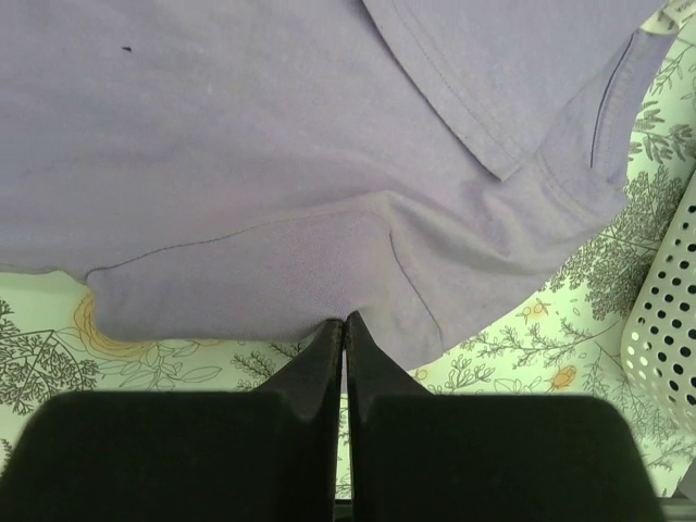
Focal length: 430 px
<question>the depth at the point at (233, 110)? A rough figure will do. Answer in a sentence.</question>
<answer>I'd estimate 191 mm.</answer>
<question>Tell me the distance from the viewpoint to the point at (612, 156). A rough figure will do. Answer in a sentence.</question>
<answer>Its depth is about 251 mm.</answer>
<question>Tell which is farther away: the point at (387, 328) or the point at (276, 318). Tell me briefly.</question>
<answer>the point at (387, 328)</answer>
